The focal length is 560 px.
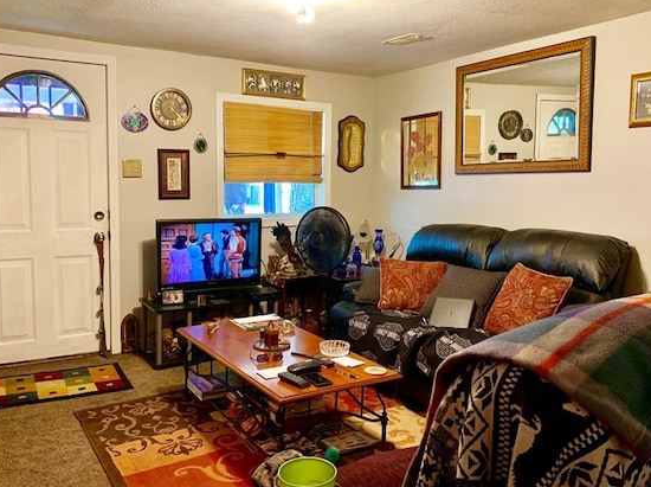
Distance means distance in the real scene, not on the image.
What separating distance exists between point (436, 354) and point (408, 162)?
2394 mm

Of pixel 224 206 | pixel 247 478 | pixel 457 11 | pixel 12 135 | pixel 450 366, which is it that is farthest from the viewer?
pixel 224 206

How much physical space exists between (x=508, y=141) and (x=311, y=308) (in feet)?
7.03

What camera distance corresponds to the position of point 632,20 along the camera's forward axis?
3.31m

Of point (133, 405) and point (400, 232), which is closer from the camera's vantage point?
point (133, 405)

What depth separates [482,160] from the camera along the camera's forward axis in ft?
14.2

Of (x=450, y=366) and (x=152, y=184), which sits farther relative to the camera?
(x=152, y=184)

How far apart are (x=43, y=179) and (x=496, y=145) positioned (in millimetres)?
3363

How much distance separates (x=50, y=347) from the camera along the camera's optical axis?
4165 mm

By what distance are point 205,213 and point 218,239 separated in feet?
1.39

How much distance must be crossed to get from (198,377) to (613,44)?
3.26 m

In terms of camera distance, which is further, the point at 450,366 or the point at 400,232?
the point at 400,232

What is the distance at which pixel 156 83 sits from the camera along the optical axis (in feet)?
14.4

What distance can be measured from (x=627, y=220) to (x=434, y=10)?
1.72 metres

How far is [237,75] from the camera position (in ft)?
15.6

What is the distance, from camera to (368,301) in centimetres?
400

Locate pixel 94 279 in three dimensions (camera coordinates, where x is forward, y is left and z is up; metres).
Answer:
(4.29, 1.78, -0.27)

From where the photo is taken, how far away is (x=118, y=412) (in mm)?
3242

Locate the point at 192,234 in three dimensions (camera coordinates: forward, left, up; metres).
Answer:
(4.26, 1.02, 0.07)

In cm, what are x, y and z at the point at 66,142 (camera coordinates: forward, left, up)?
(409, 191, 74)

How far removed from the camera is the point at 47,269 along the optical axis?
411 centimetres

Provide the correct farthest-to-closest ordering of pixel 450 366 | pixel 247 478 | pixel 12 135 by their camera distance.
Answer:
pixel 12 135 → pixel 247 478 → pixel 450 366

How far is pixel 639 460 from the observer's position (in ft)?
2.82
